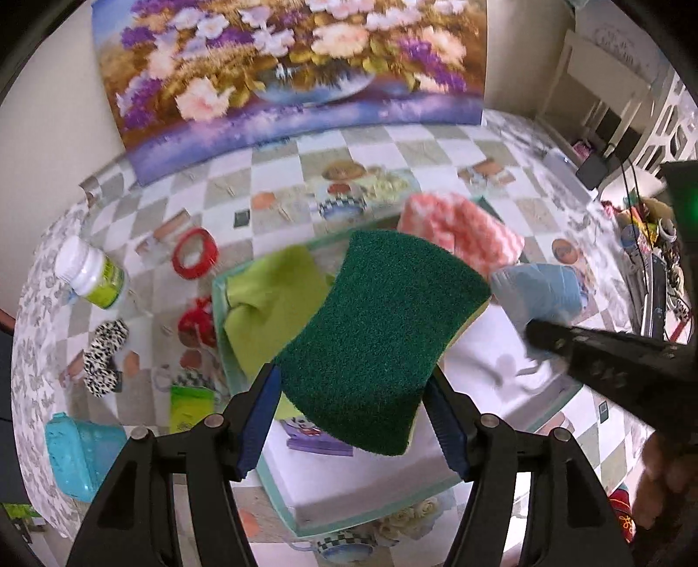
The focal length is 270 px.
1. I want to know how far the pink chevron cloth at (463, 230) is from the camera. (in cm)
approximately 22.3 cm
2. Work out which of the flower painting at (287, 73) and the teal-rimmed white tray at (270, 483) is closer to the camera.
the teal-rimmed white tray
3. Estimate the distance from the camera to the point at (266, 75). (in cm)
approximately 25.2 cm
4. farther from camera: the lime cloth at (270, 305) or the mask at (540, 292)?
the lime cloth
5. What's the distance from my viewpoint to the green packet at (189, 405)? (in cm)
approximately 18.4 cm
6. how much behind the point at (534, 290) is the point at (152, 396)
(in cm)
approximately 5.0 cm
7. What's the depth to the point at (271, 472)? (in cm)
approximately 17.8 cm
8. Is the camera more than 5 cm away from the point at (337, 425)? Answer yes or no.
yes
